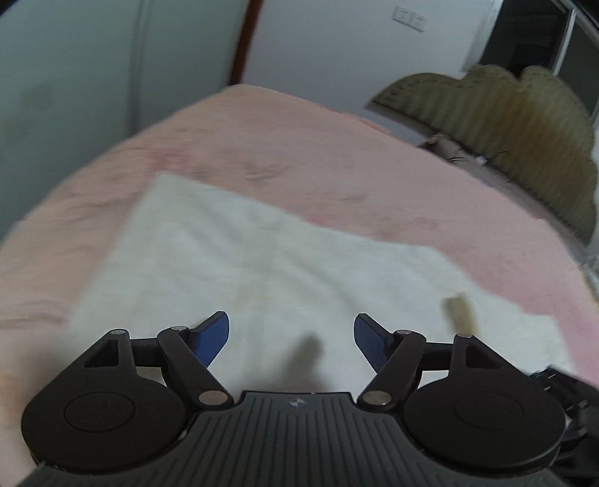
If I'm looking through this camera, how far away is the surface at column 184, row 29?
703 millimetres
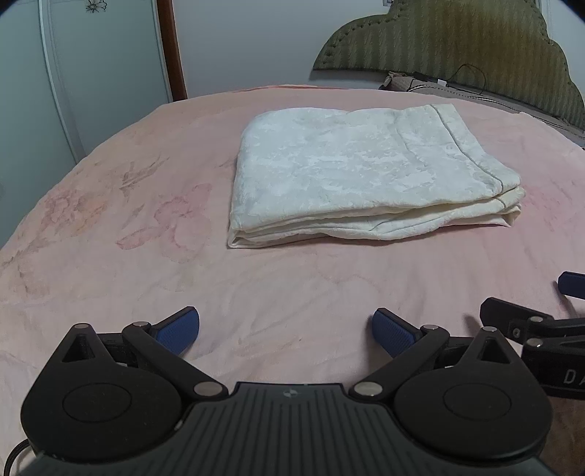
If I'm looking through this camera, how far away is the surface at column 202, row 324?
153 millimetres
